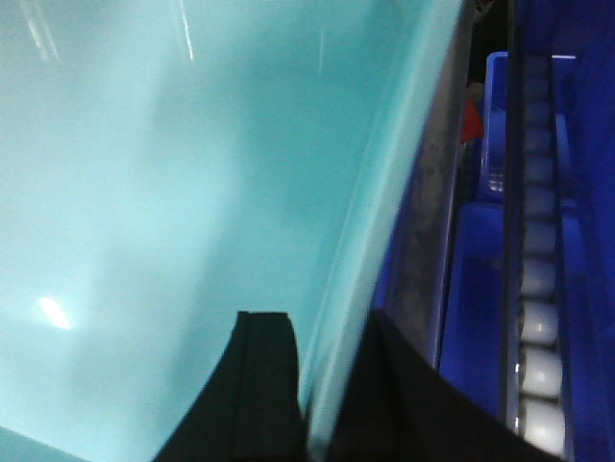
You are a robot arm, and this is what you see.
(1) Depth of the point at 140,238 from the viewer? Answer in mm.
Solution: Close to 191 millimetres.
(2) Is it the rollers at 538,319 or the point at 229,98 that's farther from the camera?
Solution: Farther: the rollers at 538,319
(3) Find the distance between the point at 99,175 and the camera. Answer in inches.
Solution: It's roughly 7.7 inches from the lens.
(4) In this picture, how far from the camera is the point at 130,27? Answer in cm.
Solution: The depth is 19.8 centimetres.
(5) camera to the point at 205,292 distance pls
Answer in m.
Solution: Somewhere near 0.189 metres.
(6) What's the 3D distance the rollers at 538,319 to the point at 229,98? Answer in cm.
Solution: Looks like 28.8 centimetres.
